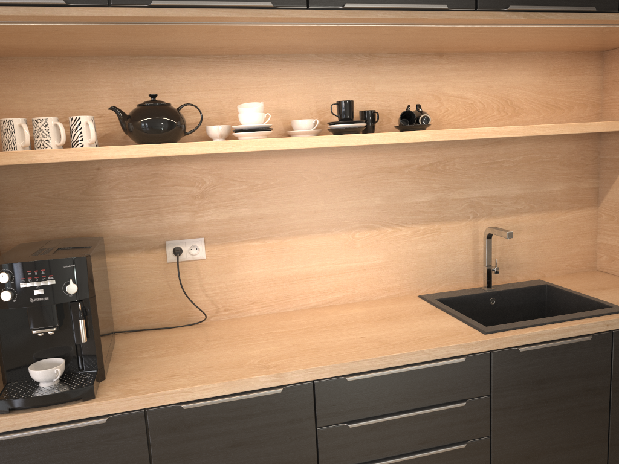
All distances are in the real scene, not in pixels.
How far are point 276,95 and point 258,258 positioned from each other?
646 millimetres

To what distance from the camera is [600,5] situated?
1730 mm

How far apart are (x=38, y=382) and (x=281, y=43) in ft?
4.30

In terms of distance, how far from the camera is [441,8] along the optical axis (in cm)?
158

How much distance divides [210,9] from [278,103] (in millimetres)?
691

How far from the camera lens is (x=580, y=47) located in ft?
7.53

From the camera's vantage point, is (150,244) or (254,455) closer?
(254,455)

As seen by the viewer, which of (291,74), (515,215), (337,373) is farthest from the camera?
(515,215)

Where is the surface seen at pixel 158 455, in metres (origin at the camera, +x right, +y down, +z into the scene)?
(-0.44, 0.65, 1.56)

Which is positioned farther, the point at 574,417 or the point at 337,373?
the point at 574,417

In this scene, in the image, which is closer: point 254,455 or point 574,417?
point 254,455

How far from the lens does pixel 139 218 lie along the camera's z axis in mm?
2020

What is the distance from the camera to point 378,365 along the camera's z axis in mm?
1706

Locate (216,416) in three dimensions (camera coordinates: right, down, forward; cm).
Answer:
(-27, 55, 159)

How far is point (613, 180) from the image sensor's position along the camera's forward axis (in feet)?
8.06

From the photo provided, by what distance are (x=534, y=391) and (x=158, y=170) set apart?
1.58 m

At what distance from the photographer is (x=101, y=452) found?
1513mm

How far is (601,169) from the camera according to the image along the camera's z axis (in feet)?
8.27

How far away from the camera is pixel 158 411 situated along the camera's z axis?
1540 mm

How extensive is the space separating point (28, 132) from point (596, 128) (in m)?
2.13

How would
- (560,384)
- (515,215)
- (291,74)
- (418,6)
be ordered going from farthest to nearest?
(515,215), (291,74), (560,384), (418,6)

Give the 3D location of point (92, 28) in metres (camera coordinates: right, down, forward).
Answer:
(-0.60, -0.57, 1.49)

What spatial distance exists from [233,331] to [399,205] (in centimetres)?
87
